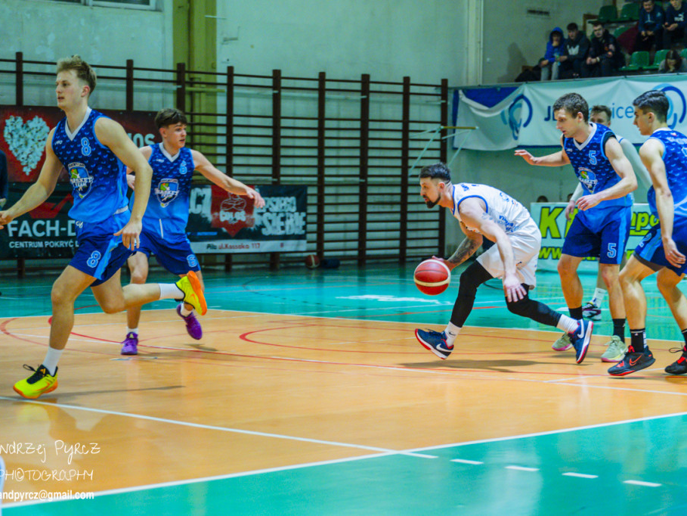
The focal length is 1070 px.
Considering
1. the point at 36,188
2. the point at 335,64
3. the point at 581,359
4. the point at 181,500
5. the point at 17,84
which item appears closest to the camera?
the point at 181,500

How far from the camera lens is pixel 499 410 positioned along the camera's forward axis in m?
5.28

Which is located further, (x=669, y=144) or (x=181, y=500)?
(x=669, y=144)

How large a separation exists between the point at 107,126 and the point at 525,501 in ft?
10.7

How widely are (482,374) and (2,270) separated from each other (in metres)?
11.1

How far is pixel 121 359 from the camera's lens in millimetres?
7233

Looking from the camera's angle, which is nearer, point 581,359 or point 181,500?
point 181,500

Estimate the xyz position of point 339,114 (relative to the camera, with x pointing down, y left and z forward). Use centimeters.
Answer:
(-262, 7, 1953)

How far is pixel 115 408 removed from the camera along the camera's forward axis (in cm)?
531

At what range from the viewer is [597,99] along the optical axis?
18586 millimetres

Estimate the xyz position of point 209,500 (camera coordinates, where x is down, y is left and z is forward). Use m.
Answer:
(0.80, 0.44, 3.55)

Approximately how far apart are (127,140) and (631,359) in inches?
128

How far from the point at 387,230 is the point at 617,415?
1494 centimetres

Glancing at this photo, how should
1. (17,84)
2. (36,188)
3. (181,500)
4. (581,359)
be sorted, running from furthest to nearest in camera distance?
(17,84)
(581,359)
(36,188)
(181,500)

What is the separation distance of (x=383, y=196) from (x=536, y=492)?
16.7 m

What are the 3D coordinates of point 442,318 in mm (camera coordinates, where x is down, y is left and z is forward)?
(571, -929, 10030)

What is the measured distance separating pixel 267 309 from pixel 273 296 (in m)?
1.68

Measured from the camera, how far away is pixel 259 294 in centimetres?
1301

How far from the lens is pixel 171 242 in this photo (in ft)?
25.6

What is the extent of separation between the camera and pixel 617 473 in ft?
12.9

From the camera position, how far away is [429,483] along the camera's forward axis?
12.4ft

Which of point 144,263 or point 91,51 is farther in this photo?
point 91,51

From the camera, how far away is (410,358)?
24.3 feet
